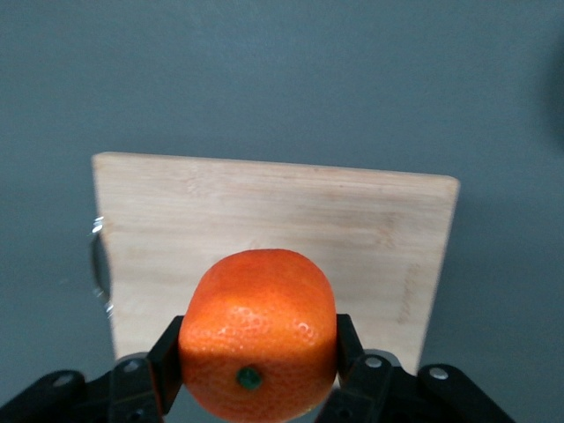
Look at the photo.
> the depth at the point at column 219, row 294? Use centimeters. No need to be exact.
The point at column 219, row 294 sits about 13cm away.
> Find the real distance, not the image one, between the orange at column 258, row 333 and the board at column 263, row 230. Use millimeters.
I get 204mm.
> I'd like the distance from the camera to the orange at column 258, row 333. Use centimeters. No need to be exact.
12cm from the camera.
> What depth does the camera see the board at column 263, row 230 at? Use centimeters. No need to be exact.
32cm, roughly.
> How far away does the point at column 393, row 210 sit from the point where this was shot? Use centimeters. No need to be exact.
Around 31cm.
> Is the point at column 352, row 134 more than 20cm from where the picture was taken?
yes
